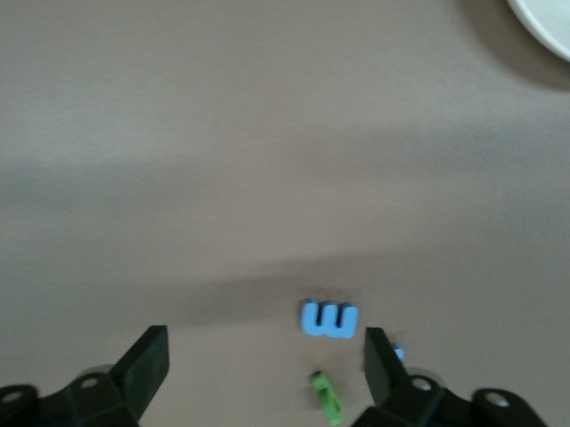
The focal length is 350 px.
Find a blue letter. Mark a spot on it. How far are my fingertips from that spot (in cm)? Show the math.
Where the fingertips would meet: at (266, 347), depth ≈ 16.4 cm
Blue letter: at (329, 320), depth ≈ 23.4 cm
Forward = object depth - fingertip depth = 23.4 - 16.4 = 7.0 cm
Right of the fingertips ≈ 3.8 cm
Down from the fingertips ≈ 0.8 cm
Distance = √(forward² + right² + down²) = √(7.0² + 3.8² + 0.8²) = 8.0 cm
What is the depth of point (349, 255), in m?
0.231
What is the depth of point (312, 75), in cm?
20.5
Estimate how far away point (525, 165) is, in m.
0.220
